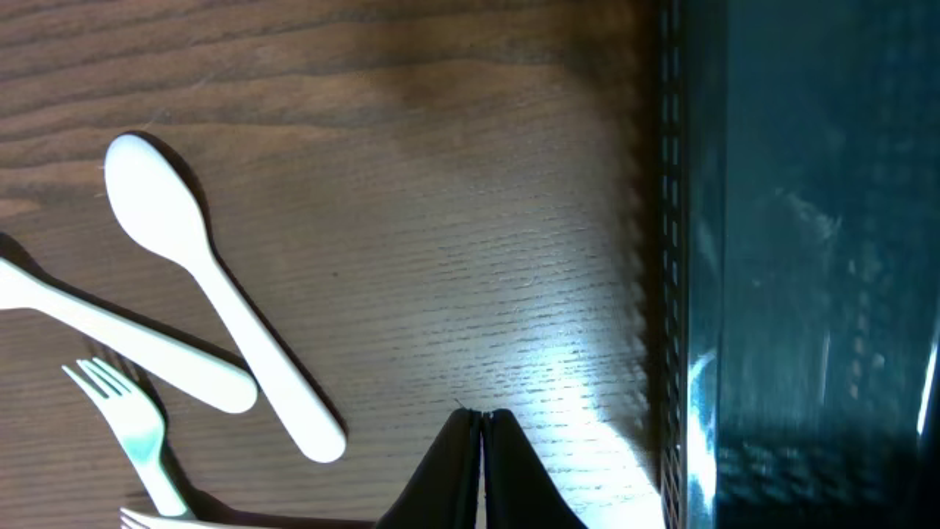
Roughly how long would you say the white handle @ (315, 431) is?
A: 5.3 cm
B: 10.4 cm
B
The white handle @ (315, 431) — depth?
A: 21.5 cm
B: 42.5 cm
A
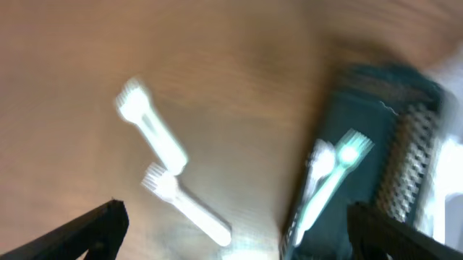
The fork @ (160, 183) — depth?
A: 15.1 cm
B: 23.4 cm
C: 36.2 cm
D: 9.8 cm
C
